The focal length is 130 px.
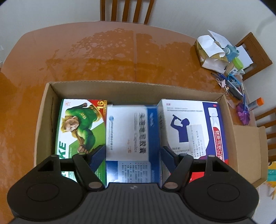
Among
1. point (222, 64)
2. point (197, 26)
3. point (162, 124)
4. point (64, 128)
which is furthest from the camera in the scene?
point (197, 26)

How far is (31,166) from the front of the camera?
0.192 meters

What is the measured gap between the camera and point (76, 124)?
16.3 cm

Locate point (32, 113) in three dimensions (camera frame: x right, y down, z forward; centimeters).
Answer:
(-22.8, -0.9, 22.5)

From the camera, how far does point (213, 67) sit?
1.100 ft

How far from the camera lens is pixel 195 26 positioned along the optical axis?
30.98 inches

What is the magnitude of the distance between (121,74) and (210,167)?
273 millimetres

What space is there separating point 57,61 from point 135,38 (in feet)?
0.790

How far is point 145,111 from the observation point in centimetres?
19.0

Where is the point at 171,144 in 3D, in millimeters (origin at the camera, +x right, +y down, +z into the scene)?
(51, 36, 163)

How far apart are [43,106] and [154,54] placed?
0.312 meters

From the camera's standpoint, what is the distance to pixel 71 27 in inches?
12.95

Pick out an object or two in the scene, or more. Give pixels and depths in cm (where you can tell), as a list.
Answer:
- tissue packet (210, 51): 30.0 cm
- white-and-blue capsule packet (127, 130): 17.6 cm
- drinking silhouette (188, 124): 17.6 cm
- flat cardboard lid (246, 146)
- orange-capped tube (257, 103)
- open cardboard box (120, 84): 15.9 cm

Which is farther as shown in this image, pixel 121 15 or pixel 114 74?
pixel 121 15

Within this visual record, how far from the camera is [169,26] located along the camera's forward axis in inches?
32.69

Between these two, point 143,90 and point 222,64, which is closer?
point 143,90

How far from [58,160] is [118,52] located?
31.8 centimetres

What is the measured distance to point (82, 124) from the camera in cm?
16.5
